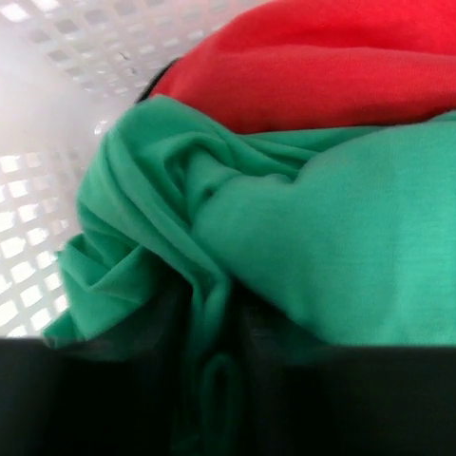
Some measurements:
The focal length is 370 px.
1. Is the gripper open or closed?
It can't be told for sure, because the dark shapes at the bottom edge are too blurry.
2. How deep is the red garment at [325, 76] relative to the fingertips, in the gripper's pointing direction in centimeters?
2.7 cm
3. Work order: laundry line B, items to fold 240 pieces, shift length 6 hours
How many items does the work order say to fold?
240 pieces
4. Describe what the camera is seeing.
This is a close view into a white basket with a grid of holes in its sides. A crumpled green cloth fills the middle, with a red cloth behind it. Dark, blurry shapes that are probably parts of the gripper cover the bottom edge.
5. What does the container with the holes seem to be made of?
White plastic
